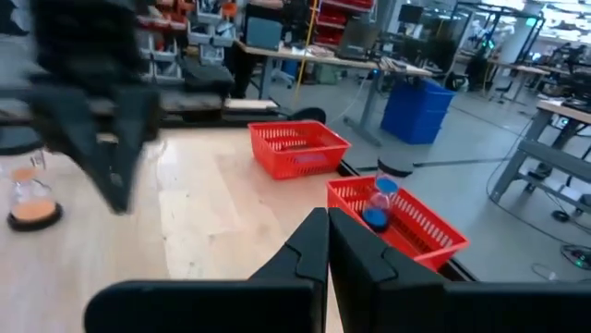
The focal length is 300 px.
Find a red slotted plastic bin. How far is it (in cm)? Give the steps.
Pixel: (315, 151)
Edges: (253, 151), (348, 147)
Apparent size = sqrt((348 - 253)**2 + (151 - 147)**2) = 95 px
True size ~ 16.4 cm
Distance = focal length * true size / apparent size = 300 * 16.4 / 95 = 51.8 cm
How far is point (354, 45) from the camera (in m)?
2.557
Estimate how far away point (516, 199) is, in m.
2.334
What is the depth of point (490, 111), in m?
4.656
